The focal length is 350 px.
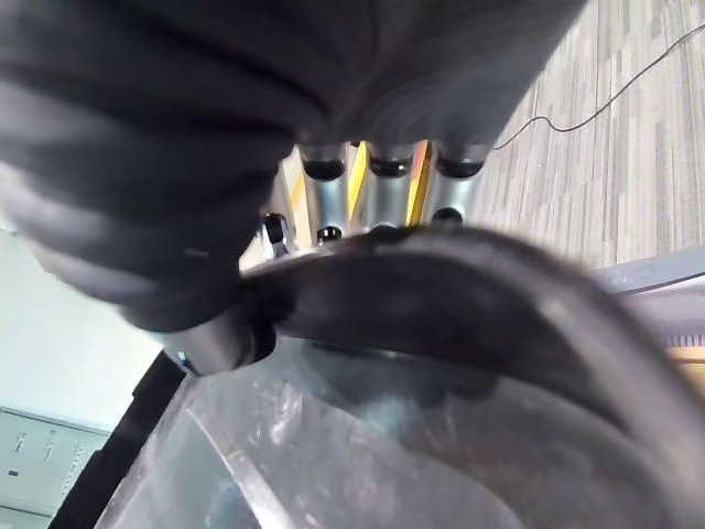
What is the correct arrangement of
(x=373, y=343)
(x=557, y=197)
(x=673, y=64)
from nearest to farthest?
1. (x=373, y=343)
2. (x=673, y=64)
3. (x=557, y=197)

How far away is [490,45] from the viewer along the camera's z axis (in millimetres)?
68

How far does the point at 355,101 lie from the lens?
0.076 meters

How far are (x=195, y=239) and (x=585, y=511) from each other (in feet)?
0.352

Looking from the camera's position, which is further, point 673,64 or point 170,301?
point 673,64

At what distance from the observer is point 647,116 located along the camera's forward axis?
847 mm

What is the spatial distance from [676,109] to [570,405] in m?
1.072

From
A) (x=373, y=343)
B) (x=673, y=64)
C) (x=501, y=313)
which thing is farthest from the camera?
(x=673, y=64)

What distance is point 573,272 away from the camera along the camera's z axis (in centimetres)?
9.4

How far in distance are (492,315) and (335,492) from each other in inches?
3.09

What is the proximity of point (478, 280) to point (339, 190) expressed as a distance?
60 mm

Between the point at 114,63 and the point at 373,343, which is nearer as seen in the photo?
the point at 114,63

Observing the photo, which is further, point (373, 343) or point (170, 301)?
point (373, 343)

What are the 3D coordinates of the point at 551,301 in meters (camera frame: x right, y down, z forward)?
(0.055, 0.005, 0.089)

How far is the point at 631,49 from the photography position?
945 millimetres

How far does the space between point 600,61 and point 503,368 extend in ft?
4.552

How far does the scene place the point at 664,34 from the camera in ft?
2.800

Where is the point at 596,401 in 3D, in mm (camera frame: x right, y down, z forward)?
(64, 30, 86)

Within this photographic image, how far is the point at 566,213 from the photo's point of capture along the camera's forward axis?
1006mm

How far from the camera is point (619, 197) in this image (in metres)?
0.857

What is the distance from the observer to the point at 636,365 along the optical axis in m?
0.083

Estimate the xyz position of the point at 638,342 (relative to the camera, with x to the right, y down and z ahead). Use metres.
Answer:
(0.074, 0.015, 0.086)
